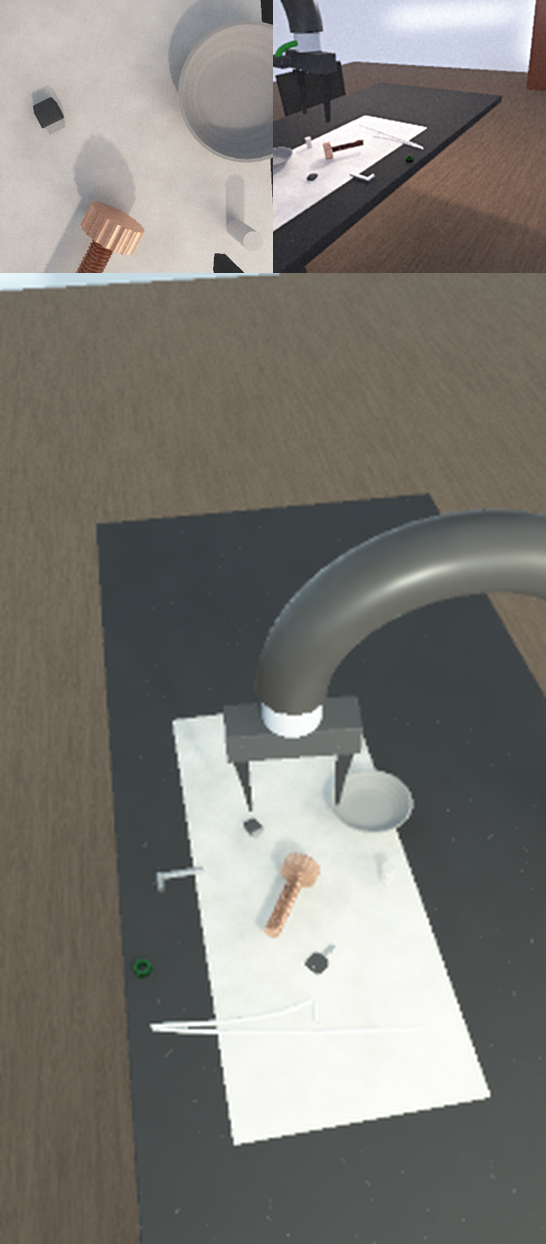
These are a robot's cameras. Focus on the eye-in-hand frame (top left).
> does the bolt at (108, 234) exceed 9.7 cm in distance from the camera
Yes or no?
Yes
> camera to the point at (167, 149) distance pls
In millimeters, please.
273 mm
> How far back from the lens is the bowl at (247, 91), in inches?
10.9 in
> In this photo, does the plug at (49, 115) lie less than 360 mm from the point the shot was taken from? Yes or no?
Yes
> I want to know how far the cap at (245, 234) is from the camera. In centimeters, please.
25.2 cm
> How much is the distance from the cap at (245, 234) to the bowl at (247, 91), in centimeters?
12.0 cm
